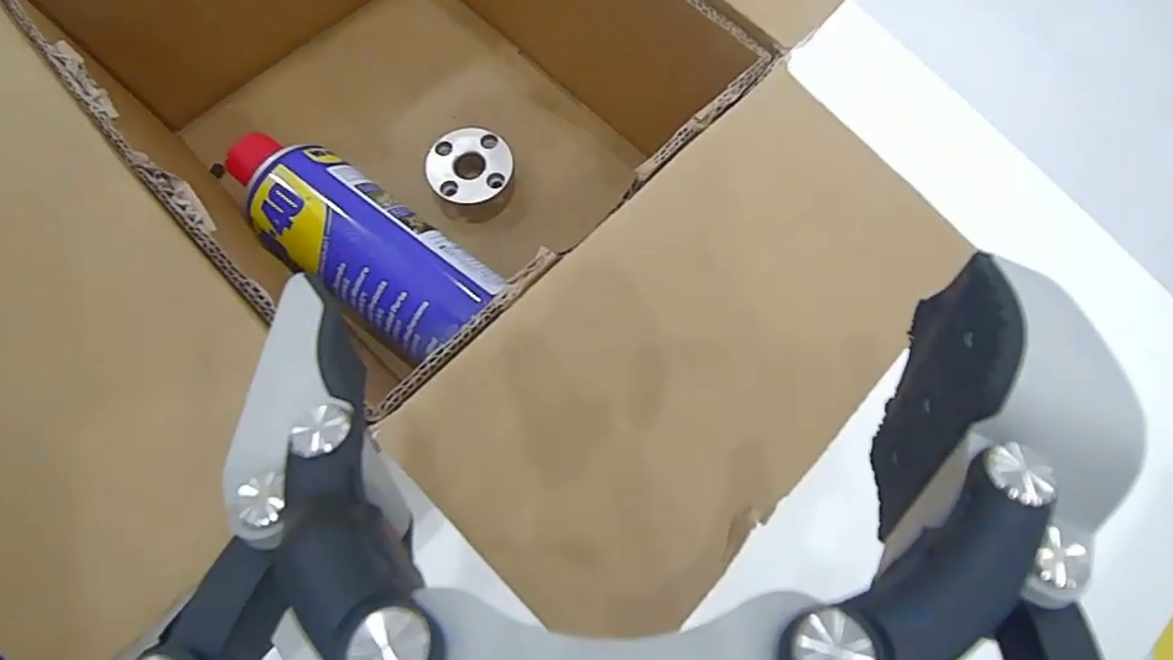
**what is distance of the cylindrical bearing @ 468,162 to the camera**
Depth: 0.391 meters.

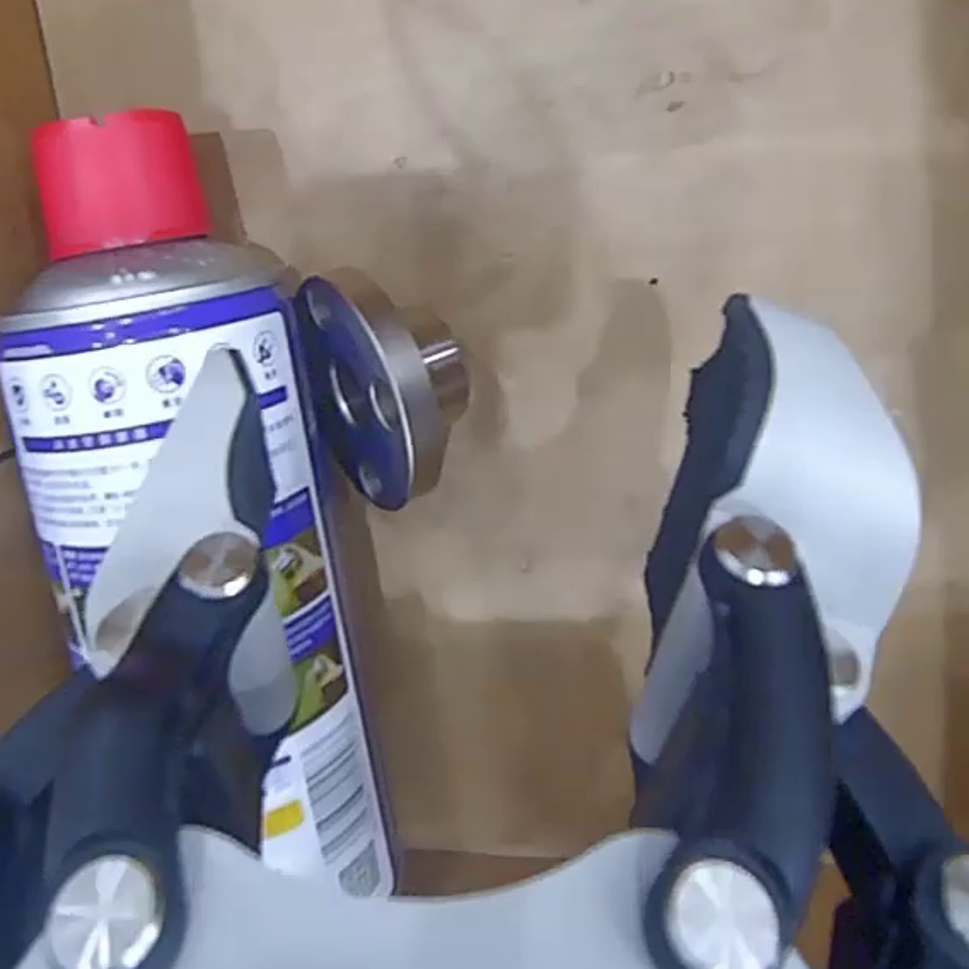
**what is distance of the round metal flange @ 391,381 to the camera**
Depth: 0.161 meters.

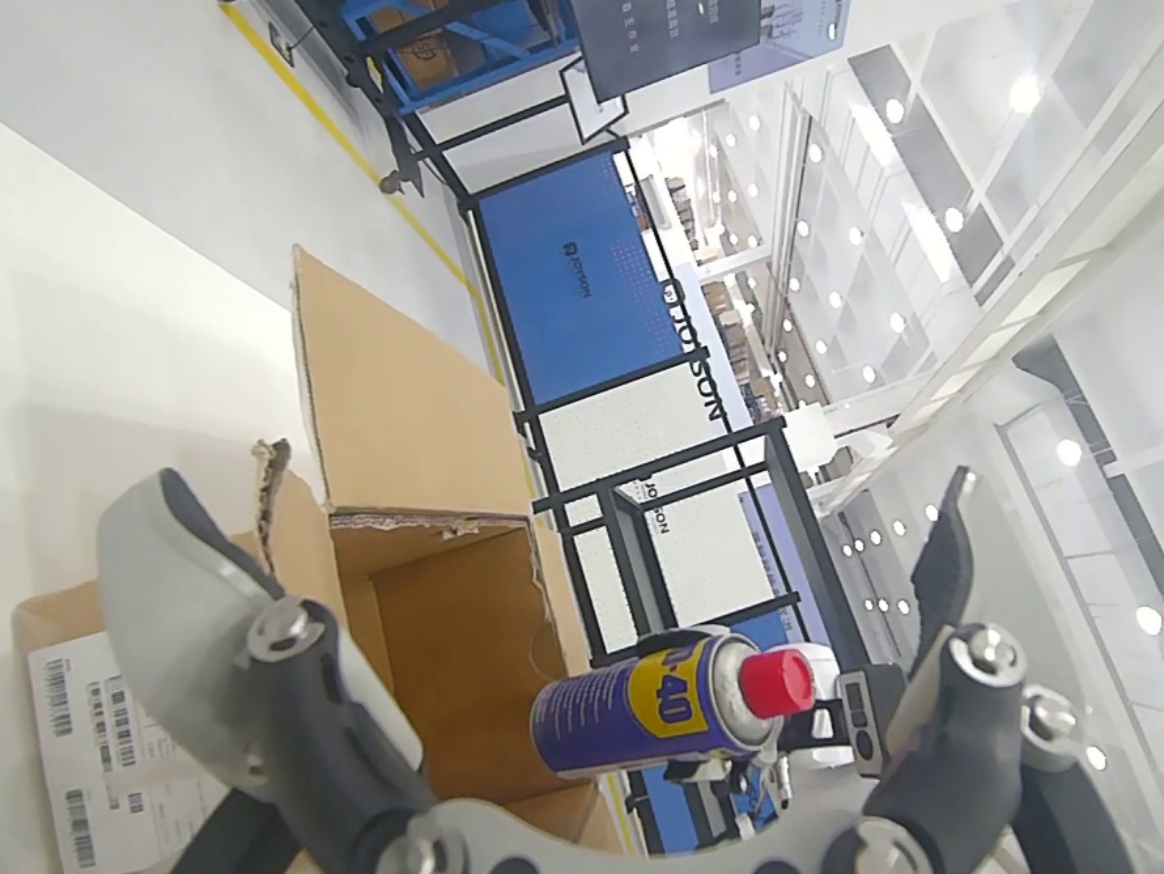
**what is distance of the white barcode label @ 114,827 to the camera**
Depth: 0.232 meters.

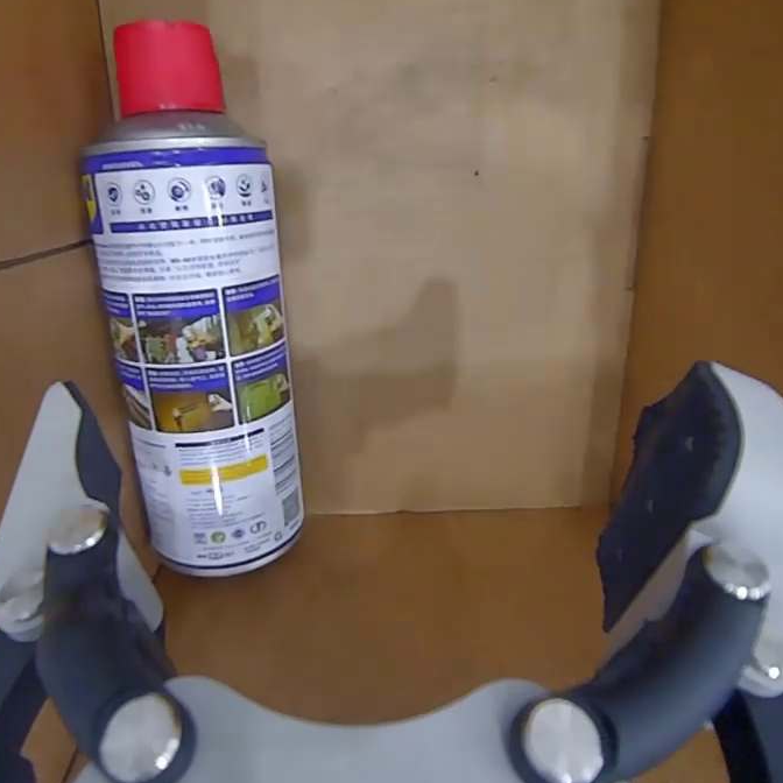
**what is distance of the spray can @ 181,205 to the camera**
Depth: 0.170 meters.

